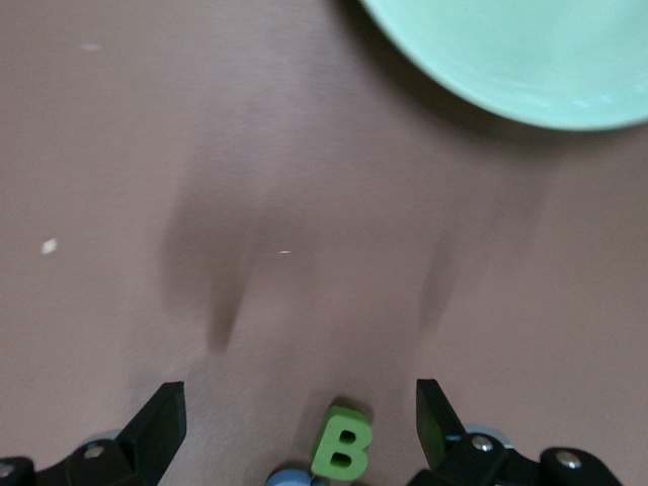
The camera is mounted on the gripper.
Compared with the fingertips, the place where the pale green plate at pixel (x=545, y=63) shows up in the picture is higher.
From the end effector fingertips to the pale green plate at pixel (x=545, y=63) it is 170 millimeters.
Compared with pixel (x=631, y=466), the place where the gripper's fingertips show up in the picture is higher.
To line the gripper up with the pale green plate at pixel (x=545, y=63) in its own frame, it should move 102 millimeters right and 135 millimeters up.
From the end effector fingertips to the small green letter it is 53 millimeters.
